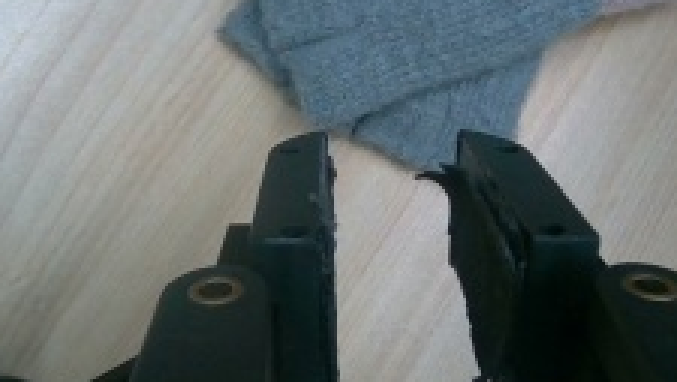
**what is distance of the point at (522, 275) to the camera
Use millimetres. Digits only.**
80

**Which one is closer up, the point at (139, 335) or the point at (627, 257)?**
point at (139, 335)

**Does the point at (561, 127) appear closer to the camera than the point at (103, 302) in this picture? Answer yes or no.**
no

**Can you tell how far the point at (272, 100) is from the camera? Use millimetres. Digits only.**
196

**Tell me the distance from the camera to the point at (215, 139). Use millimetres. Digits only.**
191

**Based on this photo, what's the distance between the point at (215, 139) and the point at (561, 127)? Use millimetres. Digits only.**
110

